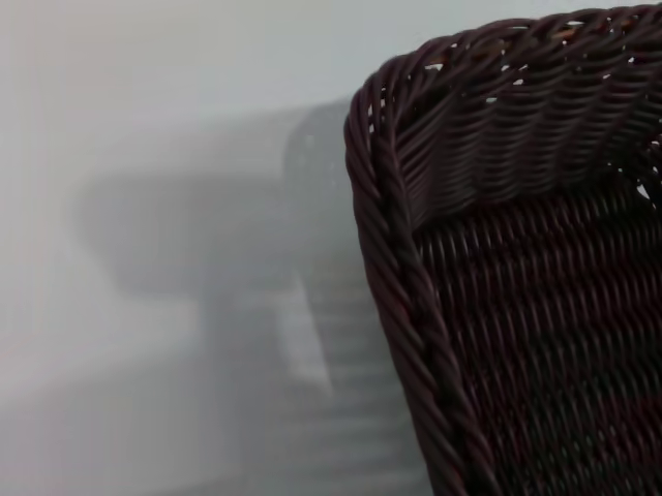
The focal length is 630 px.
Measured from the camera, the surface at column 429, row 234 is 302 mm away.
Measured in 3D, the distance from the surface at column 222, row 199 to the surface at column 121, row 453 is 121 mm.
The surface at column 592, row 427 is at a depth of 285 mm.
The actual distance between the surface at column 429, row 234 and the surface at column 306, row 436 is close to 110 mm.
